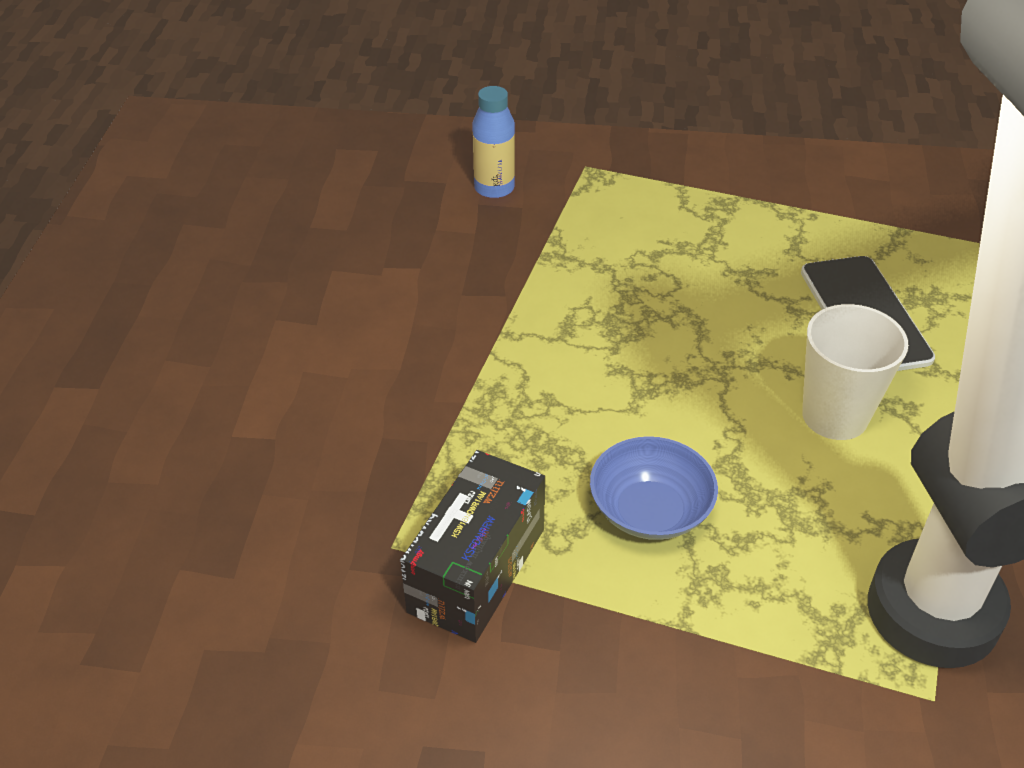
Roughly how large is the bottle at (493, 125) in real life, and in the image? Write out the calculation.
True span: about 12.0 cm
Endpoints: (493, 86), (493, 197)
Span in the image = 197 - 86 = 111 px
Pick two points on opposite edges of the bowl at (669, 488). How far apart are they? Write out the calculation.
True span: about 10.2 cm
Endpoints: (591, 488), (717, 488)
Span in the image = 717 - 591 = 126 px
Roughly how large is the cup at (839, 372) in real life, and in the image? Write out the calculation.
True span: about 11.4 cm
Endpoints: (812, 428), (871, 309)
Span in the image = sqrt((871 - 812)^2 + (428 - 309)^2) = 133 px
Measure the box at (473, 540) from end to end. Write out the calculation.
True span: about 13.7 cm
Endpoints: (426, 620), (519, 466)
Span in the image = sqrt((519 - 426)^2 + (620 - 466)^2) = 180 px
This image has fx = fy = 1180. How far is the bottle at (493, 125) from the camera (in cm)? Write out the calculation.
Depth = focal length * true span / span in the image = 1180 * 12.0 / 111 = 127.6 cm
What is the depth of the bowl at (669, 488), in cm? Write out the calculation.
Depth = focal length * true span / span in the image = 1180 * 10.2 / 126 = 95.5 cm
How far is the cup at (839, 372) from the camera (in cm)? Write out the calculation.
Depth = focal length * true span / span in the image = 1180 * 11.4 / 133 = 101.1 cm
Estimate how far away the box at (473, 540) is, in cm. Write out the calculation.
Depth = focal length * true span / span in the image = 1180 * 13.7 / 180 = 89.8 cm
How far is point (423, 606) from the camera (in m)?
0.882
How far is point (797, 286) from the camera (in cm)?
117.0
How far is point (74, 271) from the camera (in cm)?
118.8
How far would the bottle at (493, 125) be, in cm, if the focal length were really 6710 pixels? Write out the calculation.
Depth = focal length * true span / span in the image = 6710 * 12.0 / 111 = 725.4 cm
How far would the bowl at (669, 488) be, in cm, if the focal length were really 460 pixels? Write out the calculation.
Depth = focal length * true span / span in the image = 460 * 10.2 / 126 = 37.2 cm
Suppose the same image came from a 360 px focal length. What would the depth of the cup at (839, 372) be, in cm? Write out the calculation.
Depth = focal length * true span / span in the image = 360 * 11.4 / 133 = 30.9 cm
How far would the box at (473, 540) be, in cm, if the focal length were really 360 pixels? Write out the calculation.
Depth = focal length * true span / span in the image = 360 * 13.7 / 180 = 27.4 cm
